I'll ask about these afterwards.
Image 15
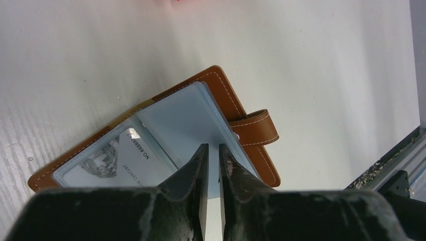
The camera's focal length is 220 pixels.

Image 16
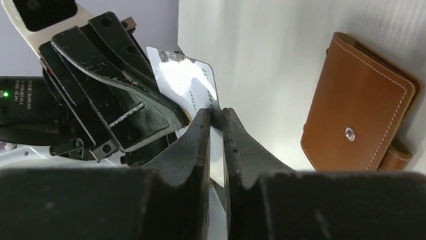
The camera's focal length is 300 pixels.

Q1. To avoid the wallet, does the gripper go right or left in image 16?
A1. Left

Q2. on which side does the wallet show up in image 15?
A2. Left

